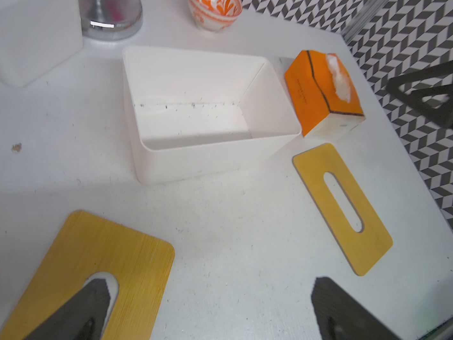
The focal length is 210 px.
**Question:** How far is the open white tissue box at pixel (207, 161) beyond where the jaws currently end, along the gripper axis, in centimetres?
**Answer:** About 18.5 cm along the axis.

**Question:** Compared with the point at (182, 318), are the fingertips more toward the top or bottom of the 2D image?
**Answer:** The fingertips are nearer the top of the 2D image than the point at (182, 318).

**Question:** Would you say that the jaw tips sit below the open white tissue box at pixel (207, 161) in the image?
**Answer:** Yes.

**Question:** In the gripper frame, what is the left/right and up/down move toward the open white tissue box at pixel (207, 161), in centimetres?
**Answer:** Shift 0.9 cm right and 3.6 cm down.

